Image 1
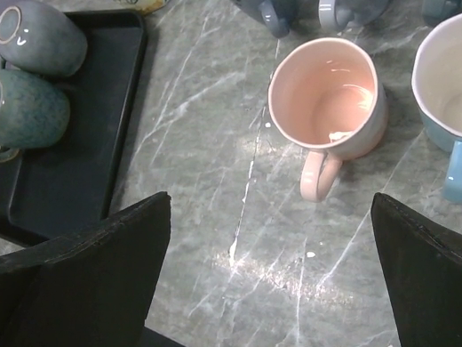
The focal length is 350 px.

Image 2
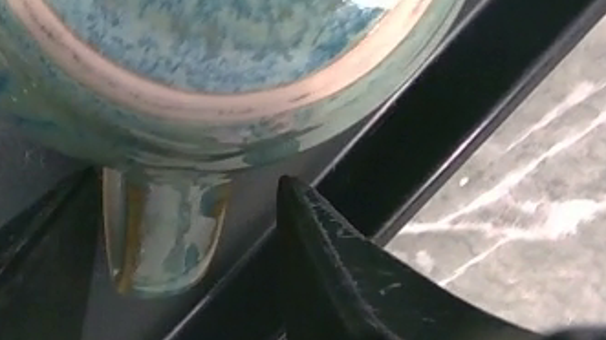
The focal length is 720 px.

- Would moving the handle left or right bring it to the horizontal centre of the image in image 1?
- Left
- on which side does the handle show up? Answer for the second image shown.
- Left
